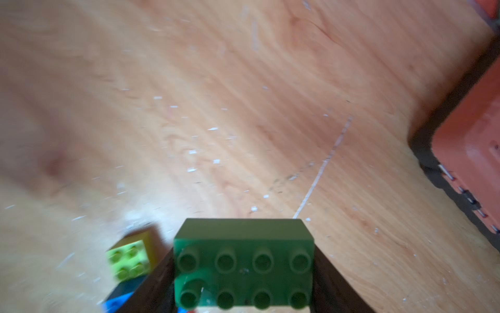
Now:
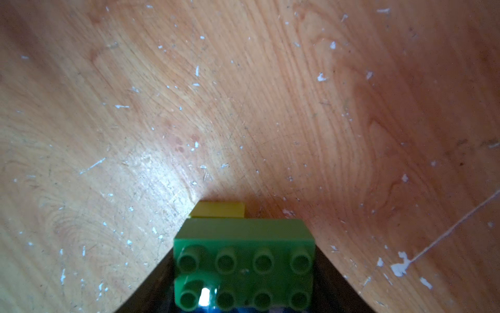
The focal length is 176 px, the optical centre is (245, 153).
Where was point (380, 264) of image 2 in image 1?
hidden
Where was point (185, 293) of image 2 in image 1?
on the gripper
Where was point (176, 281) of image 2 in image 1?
on the gripper
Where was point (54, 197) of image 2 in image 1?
[43, 295]
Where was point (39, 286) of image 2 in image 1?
out of view
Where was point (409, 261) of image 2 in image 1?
hidden
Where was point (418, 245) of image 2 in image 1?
hidden
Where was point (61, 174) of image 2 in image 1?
[46, 278]
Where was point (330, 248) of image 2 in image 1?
hidden
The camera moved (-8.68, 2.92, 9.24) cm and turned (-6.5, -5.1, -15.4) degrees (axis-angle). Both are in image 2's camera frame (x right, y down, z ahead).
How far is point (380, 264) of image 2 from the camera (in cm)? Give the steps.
Match in image 1: hidden, so can't triangulate
Depth by eye ≈ 11.8 cm
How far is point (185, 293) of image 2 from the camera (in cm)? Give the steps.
Match in image 1: it moves with the camera, so can't triangulate
Depth by eye ≈ 6.5 cm
